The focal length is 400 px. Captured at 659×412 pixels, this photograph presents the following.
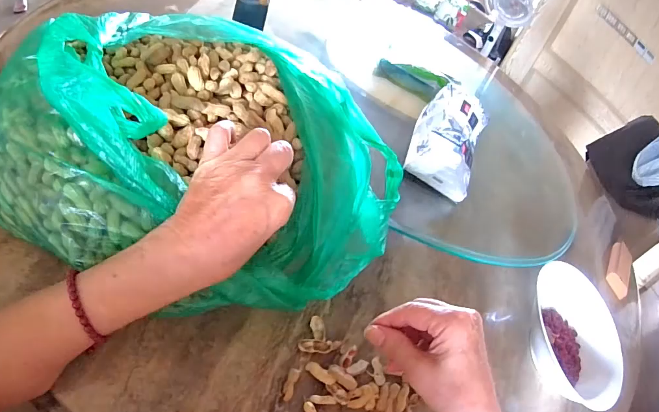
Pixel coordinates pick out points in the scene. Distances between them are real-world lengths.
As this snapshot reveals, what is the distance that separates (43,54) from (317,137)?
0.795 ft

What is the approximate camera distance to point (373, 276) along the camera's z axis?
423 mm

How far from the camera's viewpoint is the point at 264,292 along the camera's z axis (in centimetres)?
30.0

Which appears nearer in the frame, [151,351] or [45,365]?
[45,365]

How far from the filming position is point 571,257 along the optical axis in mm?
635

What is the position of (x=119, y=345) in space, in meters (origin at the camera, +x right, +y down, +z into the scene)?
(-0.167, 0.111, 0.275)

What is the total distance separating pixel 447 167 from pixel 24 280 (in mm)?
474

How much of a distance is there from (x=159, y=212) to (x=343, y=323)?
200 millimetres

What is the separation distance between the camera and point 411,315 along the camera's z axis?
0.285 m

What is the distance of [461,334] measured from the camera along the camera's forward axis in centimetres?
25.6

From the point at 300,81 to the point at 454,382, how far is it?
0.293 m

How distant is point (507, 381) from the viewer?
1.328ft

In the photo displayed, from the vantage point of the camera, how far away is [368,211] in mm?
378

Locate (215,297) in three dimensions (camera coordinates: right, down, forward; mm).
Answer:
(-85, 69, 287)

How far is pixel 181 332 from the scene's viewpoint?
0.997 feet

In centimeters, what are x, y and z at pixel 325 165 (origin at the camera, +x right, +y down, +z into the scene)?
(-0.3, -3.5, 34.8)

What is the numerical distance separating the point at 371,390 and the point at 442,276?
0.643ft

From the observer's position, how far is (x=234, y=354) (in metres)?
0.310

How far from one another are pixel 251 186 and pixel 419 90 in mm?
561
